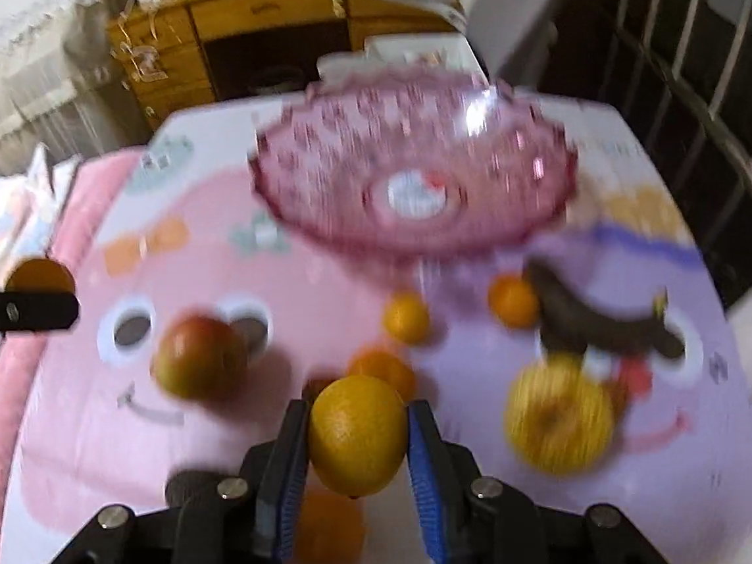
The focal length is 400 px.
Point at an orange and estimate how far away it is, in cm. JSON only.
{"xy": [511, 297], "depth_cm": 26.2}
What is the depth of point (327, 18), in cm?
96.8
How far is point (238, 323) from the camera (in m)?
0.31
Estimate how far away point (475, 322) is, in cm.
29.2
